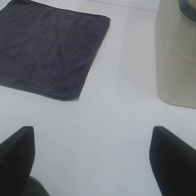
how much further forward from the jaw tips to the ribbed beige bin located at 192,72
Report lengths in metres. 0.235 m.
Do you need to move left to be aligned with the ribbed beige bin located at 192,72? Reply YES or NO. NO.
